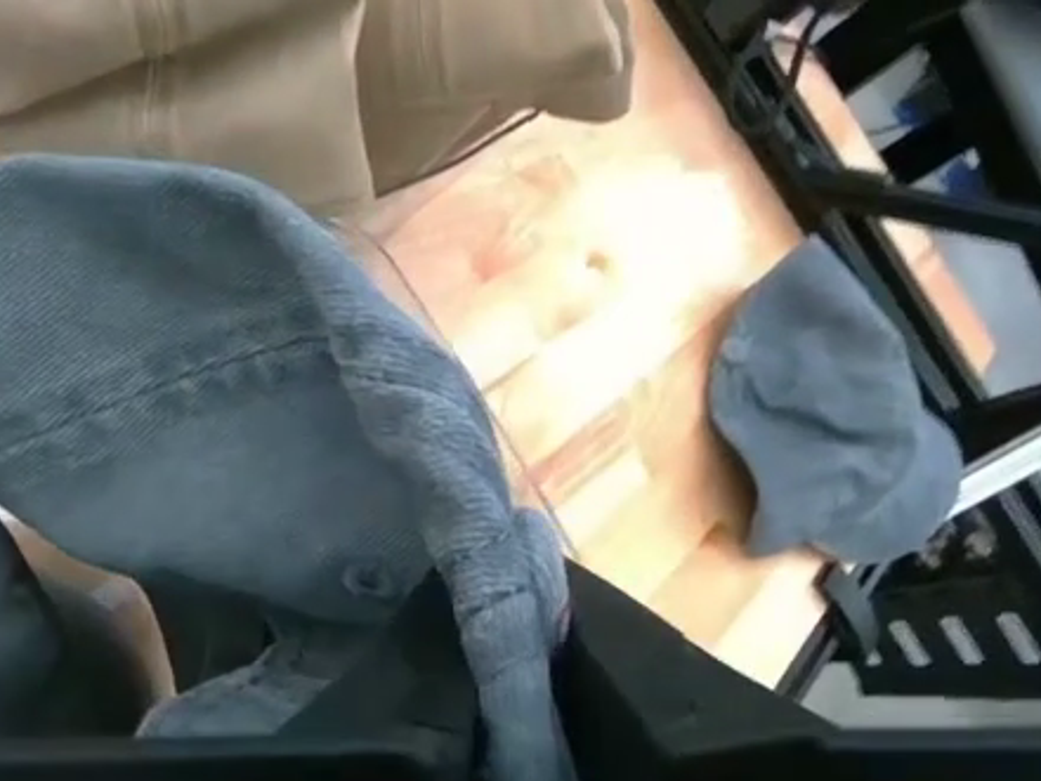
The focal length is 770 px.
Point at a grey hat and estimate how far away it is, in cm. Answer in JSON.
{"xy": [832, 432], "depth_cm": 46.8}
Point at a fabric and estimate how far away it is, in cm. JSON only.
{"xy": [324, 95], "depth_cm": 19.6}
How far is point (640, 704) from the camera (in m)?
0.061
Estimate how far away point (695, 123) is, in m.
0.561
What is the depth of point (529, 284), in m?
0.434
